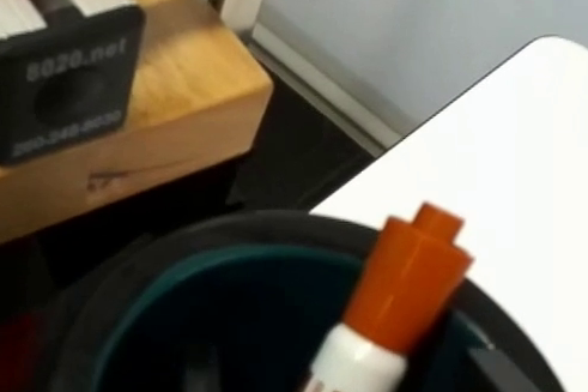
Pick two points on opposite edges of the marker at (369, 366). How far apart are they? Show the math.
True span: about 1.6 cm
Opposite edges: (324, 343), (400, 382)
Span in the image = sqrt((400 - 324)^2 + (382 - 343)^2) = 85 px
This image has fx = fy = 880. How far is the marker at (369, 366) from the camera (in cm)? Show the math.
Depth = focal length * true span / span in the image = 880 * 1.6 / 85 = 16.6 cm
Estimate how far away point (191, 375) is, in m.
0.15
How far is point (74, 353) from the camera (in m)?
0.16
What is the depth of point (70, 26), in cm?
19.1
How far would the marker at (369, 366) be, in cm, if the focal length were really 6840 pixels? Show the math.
Depth = focal length * true span / span in the image = 6840 * 1.6 / 85 = 128.8 cm
